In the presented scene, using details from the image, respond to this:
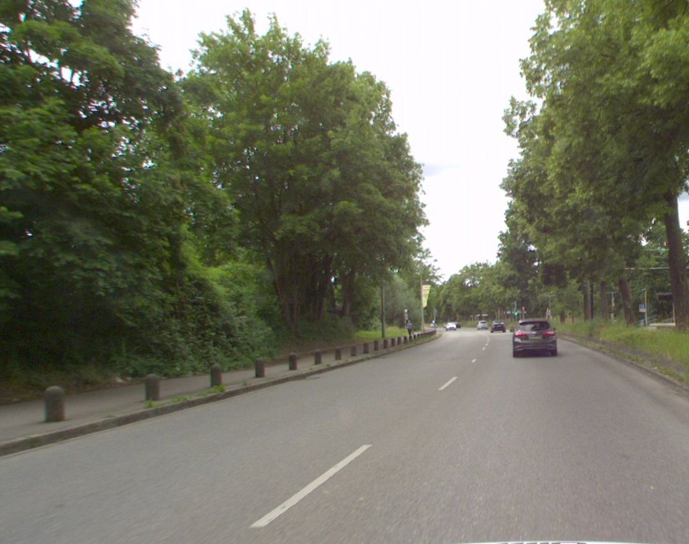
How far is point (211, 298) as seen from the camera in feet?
73.9

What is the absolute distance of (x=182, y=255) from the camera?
20.7 m

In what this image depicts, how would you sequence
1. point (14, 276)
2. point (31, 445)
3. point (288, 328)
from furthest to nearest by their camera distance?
point (288, 328) → point (14, 276) → point (31, 445)

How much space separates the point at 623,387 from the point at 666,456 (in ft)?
20.7

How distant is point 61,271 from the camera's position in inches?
649

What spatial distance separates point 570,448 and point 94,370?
14929 millimetres

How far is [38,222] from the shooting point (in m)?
15.4

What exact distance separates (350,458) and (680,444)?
12.6ft

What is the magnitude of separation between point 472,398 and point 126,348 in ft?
39.0

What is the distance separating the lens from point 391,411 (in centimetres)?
1045

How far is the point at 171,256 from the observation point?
20.8 meters

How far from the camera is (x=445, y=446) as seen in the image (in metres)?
7.15

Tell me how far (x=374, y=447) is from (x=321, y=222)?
27.5 metres

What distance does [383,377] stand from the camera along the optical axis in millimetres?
17709

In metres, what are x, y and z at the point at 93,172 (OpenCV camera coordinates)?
(-5.04, -2.07, 15.55)

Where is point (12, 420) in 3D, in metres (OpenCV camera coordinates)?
(-5.25, 2.55, 12.20)

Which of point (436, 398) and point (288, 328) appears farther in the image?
point (288, 328)

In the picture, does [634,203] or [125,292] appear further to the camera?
[125,292]

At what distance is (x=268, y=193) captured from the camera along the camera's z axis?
32609 mm

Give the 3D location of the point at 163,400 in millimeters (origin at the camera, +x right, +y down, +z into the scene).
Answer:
(-3455, 2678, 14002)

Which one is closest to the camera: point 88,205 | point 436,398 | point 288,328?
point 436,398

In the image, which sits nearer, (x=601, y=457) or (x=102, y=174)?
(x=601, y=457)

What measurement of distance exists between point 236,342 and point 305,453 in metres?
15.8
